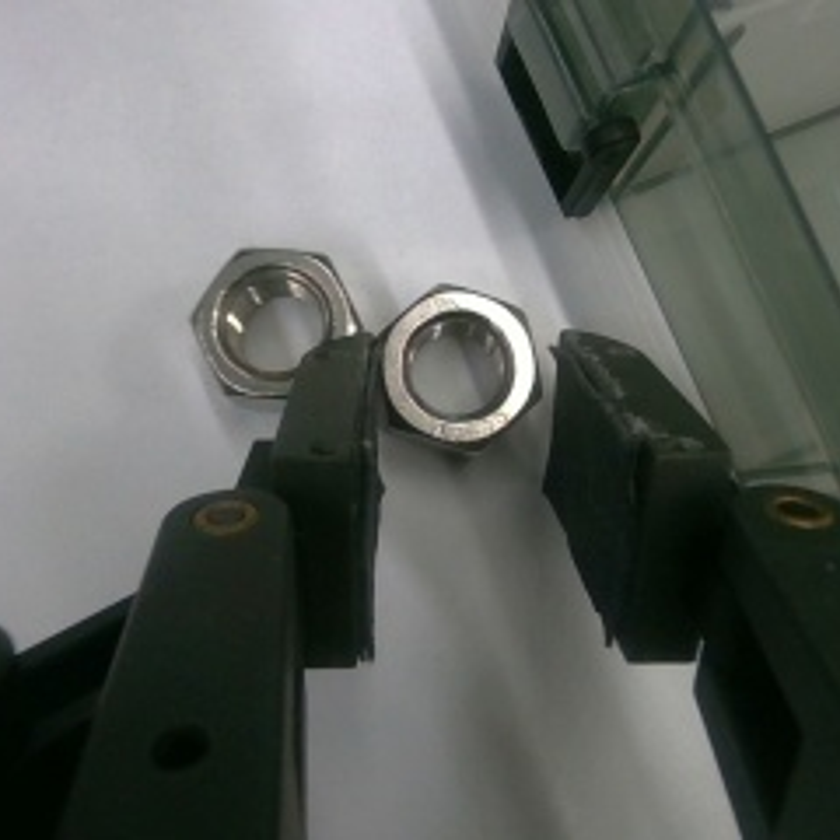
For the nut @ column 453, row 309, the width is 1.9 centimeters.
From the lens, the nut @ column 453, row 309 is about 9.4 centimeters away.
